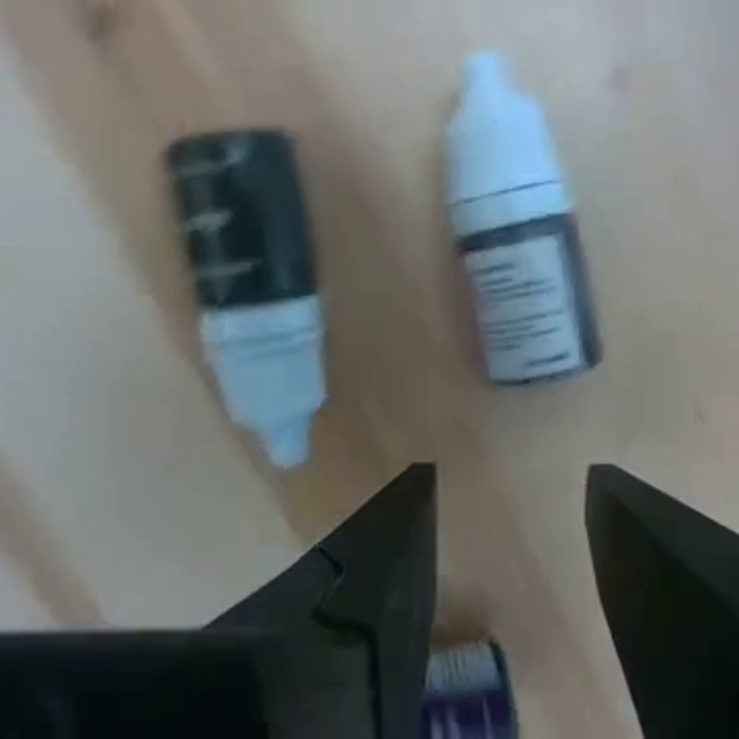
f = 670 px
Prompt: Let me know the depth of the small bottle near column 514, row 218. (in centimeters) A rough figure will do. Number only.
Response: 9

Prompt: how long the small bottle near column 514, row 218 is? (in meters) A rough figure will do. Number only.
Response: 0.05

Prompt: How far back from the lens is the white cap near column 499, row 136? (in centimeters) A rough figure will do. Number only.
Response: 9

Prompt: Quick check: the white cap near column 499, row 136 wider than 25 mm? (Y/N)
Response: N

